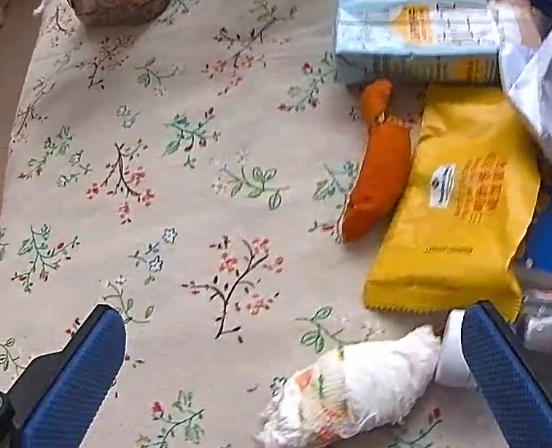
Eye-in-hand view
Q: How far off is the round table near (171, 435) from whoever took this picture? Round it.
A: 21 centimeters
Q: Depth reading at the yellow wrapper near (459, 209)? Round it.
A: 20 centimeters
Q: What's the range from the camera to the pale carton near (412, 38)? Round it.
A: 22 centimeters
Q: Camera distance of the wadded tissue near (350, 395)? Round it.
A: 17 centimeters
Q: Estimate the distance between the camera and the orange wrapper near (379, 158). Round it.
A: 22 centimeters
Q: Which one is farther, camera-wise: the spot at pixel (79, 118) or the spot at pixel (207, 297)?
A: The spot at pixel (79, 118)
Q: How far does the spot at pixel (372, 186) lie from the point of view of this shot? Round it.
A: 21 centimeters
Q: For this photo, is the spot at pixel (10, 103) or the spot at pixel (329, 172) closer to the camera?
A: The spot at pixel (329, 172)
